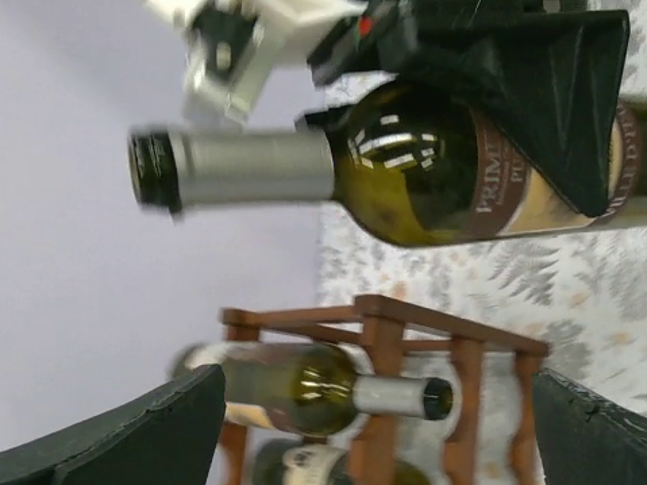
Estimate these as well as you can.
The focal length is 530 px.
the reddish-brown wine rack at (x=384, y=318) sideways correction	0.3 centimetres right
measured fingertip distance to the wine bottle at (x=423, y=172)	9.7 centimetres
